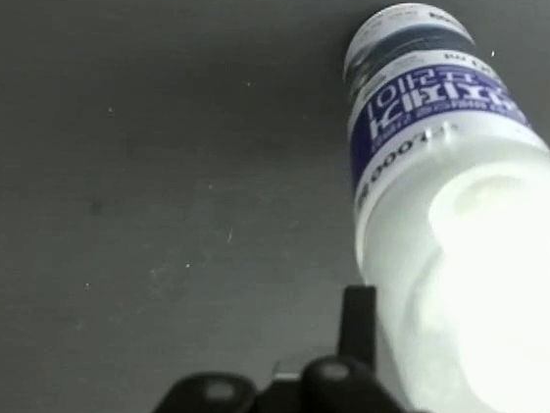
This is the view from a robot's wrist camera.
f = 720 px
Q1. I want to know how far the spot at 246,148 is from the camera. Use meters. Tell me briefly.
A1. The z-distance from the camera to the spot at 246,148 is 0.362 meters.

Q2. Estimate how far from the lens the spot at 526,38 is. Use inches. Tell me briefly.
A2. The depth of the spot at 526,38 is 12.8 inches.

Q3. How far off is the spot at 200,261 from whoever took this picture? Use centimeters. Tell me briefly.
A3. In this image, the depth of the spot at 200,261 is roughly 39.5 centimeters.

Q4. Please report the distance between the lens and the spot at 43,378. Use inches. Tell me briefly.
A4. The estimated depth of the spot at 43,378 from the camera is 17.3 inches.

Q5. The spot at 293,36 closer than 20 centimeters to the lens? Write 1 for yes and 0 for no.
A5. 0

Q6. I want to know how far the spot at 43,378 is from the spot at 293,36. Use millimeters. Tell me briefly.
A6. The straight-line distance between the spot at 43,378 and the spot at 293,36 is 250 millimeters.

